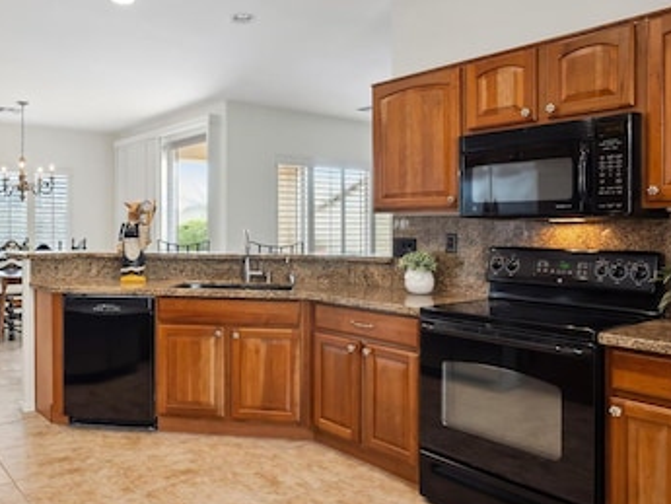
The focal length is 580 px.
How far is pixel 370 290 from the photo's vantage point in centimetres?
353

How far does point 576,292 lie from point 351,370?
1135mm

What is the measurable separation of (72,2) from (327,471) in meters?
3.19

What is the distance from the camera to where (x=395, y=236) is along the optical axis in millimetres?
3728

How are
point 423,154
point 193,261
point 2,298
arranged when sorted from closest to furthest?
point 423,154
point 193,261
point 2,298

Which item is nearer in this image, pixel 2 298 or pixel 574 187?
pixel 574 187

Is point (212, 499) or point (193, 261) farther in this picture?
point (193, 261)

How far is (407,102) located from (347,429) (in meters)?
1.79

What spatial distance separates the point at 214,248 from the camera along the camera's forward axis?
256 inches

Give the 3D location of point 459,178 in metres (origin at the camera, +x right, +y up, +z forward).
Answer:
(0.60, 0.38, 3.06)

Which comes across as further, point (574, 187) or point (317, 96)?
point (317, 96)

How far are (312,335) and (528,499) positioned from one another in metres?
1.34

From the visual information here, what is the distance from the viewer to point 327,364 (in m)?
3.32

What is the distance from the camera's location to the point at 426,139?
319cm

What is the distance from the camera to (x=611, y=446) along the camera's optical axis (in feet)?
7.68

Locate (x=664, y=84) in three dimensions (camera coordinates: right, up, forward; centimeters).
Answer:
(123, 65, 249)

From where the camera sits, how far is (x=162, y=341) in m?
3.43

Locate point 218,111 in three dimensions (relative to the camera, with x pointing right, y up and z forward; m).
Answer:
(-1.32, 1.58, 6.36)

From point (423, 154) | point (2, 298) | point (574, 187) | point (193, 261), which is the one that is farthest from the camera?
point (2, 298)

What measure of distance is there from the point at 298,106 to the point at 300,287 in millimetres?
3490

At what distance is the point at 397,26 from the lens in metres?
3.65

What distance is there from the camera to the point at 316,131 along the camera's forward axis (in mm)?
7281

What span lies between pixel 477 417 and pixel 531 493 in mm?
331
